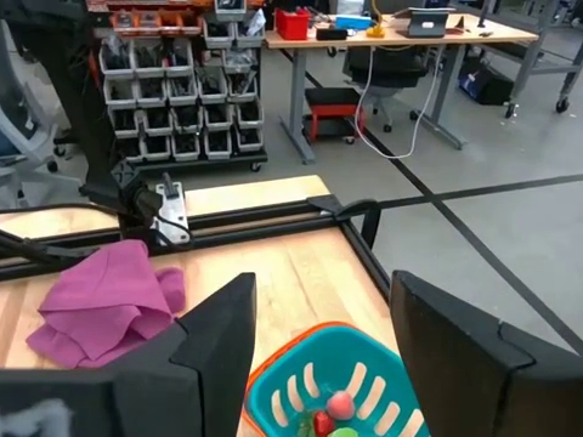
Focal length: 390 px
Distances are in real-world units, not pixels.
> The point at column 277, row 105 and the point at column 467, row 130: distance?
1.59 metres
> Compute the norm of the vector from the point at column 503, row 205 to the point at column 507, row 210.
0.04 metres
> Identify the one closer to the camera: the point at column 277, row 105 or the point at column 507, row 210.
the point at column 507, row 210
